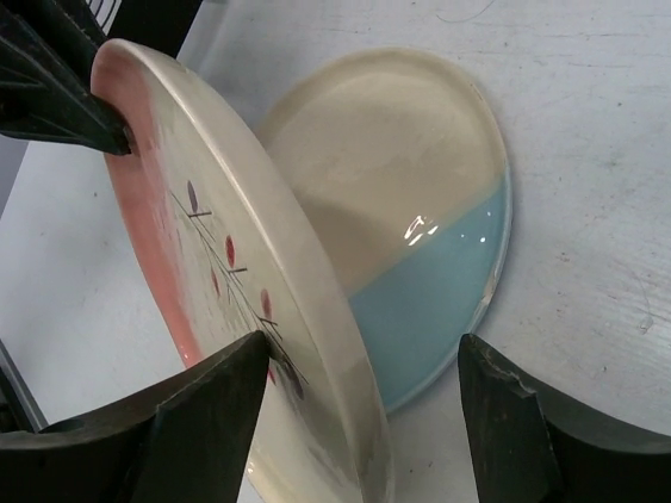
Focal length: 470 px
quick check: the plate seen at (x=316, y=441) left or right of the tool tip Answer: left
